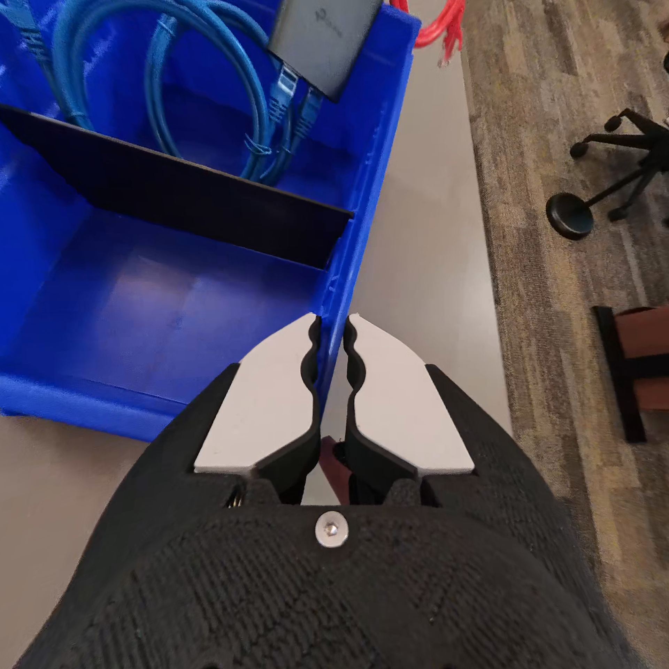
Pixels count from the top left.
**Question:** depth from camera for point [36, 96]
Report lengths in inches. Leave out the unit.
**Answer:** 6.0

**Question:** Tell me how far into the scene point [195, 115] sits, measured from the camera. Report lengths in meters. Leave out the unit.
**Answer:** 0.241

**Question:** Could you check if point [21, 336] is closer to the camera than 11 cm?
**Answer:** No

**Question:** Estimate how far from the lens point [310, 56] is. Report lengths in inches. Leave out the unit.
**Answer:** 6.9

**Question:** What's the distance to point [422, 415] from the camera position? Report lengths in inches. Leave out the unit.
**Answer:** 3.0

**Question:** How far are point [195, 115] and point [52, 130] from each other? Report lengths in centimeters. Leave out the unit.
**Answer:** 13.3

